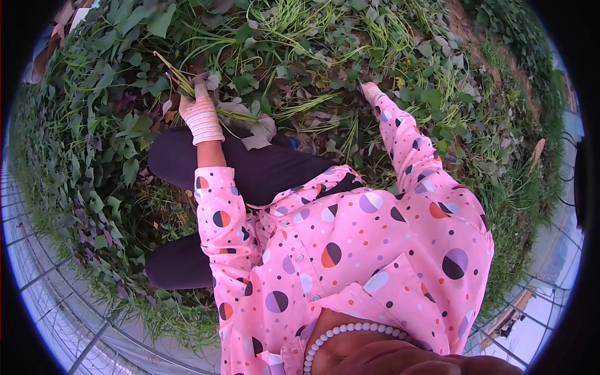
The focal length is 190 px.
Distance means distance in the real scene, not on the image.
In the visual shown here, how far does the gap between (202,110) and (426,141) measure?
46.2cm

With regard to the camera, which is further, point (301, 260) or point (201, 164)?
point (201, 164)

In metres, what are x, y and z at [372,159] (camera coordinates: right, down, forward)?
(0.272, -0.093, 0.641)

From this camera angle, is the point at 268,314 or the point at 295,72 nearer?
the point at 268,314

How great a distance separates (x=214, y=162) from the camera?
31.0cm

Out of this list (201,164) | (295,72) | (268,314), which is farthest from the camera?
(295,72)

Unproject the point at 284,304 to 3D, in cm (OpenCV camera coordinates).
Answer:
(-1.6, 15.6, 21.9)

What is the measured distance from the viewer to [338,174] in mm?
418

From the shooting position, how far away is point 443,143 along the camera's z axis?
21.70 inches

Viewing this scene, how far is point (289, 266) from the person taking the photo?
256mm

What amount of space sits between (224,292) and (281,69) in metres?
0.61

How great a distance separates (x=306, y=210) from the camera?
302 mm

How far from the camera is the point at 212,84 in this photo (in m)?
0.31

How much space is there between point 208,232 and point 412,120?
1.706 ft

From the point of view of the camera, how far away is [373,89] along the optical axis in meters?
0.47

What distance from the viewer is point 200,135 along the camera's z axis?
0.29 m

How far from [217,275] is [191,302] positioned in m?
0.59

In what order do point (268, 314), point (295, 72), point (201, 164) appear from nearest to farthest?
1. point (268, 314)
2. point (201, 164)
3. point (295, 72)

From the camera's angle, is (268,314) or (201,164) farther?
(201,164)

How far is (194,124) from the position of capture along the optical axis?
0.28 m

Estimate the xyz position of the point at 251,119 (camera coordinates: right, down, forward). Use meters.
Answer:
(-0.112, -0.164, 0.450)

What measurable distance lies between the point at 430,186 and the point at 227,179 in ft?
1.07

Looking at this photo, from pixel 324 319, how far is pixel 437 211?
0.18 m
